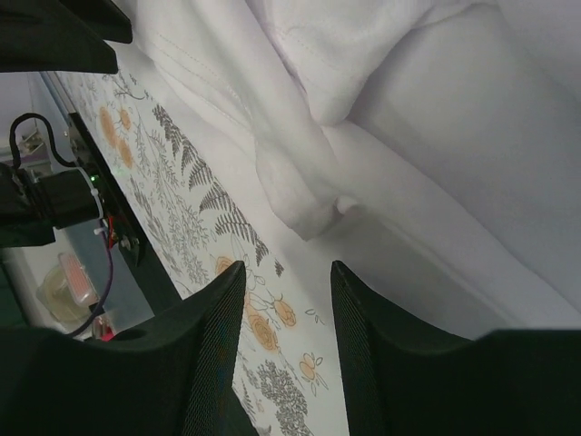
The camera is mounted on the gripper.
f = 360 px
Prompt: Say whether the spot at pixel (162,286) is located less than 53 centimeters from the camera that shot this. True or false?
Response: True

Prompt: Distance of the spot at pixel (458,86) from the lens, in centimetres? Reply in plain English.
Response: That's 10 centimeters.

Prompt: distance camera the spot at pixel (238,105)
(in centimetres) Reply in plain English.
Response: Roughly 17 centimeters.

